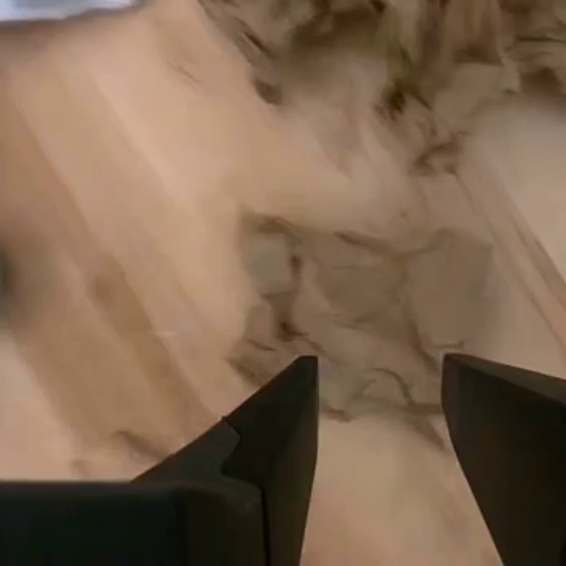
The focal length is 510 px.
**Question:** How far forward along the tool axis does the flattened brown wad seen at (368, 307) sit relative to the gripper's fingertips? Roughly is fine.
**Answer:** 54 millimeters

